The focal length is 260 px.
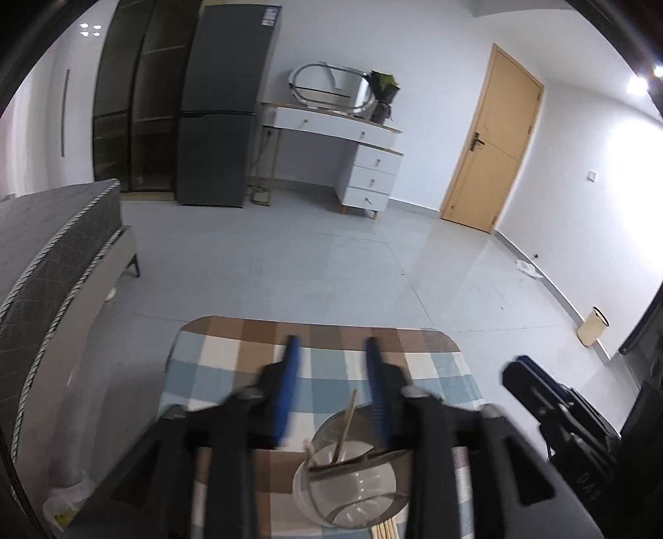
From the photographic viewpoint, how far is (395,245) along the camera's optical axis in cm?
169.9

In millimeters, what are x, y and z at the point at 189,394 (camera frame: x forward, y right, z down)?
(318, -216, 170)

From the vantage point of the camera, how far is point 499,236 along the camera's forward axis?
2692 mm

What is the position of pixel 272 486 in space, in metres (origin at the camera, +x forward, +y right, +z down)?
(0.247, -0.077, 0.266)

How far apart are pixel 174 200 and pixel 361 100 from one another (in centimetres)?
162.8

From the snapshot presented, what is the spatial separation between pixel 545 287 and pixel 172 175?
11.422ft

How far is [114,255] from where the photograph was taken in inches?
26.45

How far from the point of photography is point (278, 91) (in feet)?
5.067

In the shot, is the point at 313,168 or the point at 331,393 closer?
the point at 331,393

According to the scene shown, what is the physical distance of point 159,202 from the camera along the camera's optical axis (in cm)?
145.8

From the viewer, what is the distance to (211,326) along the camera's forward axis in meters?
0.430

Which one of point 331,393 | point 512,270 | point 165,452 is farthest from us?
point 512,270

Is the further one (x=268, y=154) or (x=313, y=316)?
(x=268, y=154)

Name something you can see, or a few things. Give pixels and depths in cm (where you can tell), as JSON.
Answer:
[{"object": "small cream bin", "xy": [593, 327]}, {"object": "dark fridge", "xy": [223, 107], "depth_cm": 114.9}, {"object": "checked cloth", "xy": [232, 356], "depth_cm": 39.5}, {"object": "wooden stick", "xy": [347, 423]}, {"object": "wooden door", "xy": [493, 140], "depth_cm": 199.5}, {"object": "white dressing desk", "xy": [353, 136], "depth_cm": 146.7}]

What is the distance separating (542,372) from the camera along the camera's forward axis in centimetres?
11.9

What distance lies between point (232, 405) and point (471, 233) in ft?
9.781

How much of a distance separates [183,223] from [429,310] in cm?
147.1

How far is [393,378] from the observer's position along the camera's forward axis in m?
0.089
